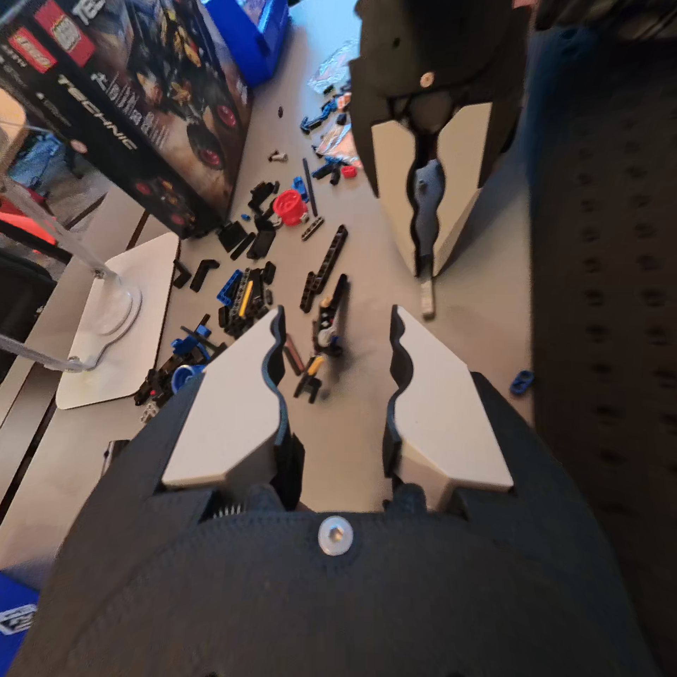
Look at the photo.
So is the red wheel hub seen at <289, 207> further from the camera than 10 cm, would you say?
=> yes
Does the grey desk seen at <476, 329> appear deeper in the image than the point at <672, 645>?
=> yes
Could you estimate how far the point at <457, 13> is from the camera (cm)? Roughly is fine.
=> 13 cm
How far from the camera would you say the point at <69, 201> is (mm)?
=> 2789 mm
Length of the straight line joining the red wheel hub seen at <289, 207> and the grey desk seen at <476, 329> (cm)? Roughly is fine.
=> 22 cm
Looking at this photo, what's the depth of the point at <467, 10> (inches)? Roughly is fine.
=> 5 in
